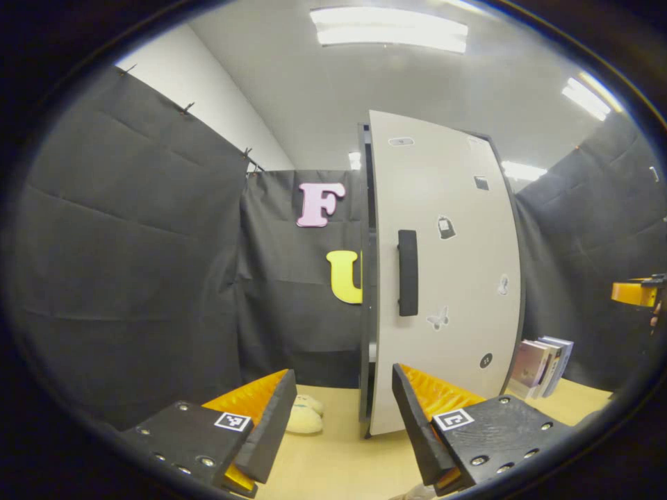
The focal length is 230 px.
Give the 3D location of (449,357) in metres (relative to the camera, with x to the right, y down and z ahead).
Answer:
(0.251, 0.267, 0.382)

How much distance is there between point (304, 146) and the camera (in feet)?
9.31

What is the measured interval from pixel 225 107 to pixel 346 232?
173.5 centimetres

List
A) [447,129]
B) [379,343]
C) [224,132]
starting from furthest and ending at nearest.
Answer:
[224,132] → [447,129] → [379,343]

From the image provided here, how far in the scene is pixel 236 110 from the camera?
5.333 ft

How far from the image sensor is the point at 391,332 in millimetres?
413

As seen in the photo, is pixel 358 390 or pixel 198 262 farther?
pixel 198 262

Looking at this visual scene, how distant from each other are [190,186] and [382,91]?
2.11 m

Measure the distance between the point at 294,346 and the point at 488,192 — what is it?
3.550 feet

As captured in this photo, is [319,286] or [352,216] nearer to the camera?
[319,286]

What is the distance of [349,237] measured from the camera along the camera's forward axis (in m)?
1.26

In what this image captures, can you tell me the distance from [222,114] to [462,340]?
2.28 meters

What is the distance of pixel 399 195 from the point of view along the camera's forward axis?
46.9 centimetres

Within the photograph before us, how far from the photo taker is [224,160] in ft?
3.62

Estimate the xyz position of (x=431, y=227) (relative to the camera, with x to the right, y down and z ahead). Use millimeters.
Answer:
(213, -56, 447)

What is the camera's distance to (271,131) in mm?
2439

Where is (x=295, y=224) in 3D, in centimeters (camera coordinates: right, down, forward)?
(-22.1, -16.8, 127.0)

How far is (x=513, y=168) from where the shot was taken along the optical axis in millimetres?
2189

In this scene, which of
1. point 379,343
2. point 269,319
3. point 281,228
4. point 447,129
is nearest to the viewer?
point 379,343

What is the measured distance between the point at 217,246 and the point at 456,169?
1082 mm

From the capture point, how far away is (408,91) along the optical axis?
5.332 feet

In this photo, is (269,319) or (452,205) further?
(269,319)

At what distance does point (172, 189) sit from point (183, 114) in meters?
0.48
